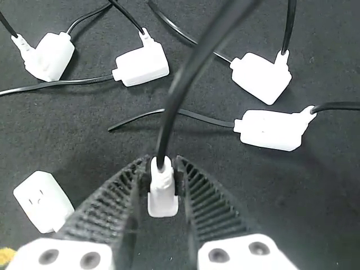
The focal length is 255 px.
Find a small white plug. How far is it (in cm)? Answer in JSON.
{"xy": [163, 196], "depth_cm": 12.5}
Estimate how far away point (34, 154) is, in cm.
25.2
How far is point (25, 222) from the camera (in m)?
0.232
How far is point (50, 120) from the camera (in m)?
0.261
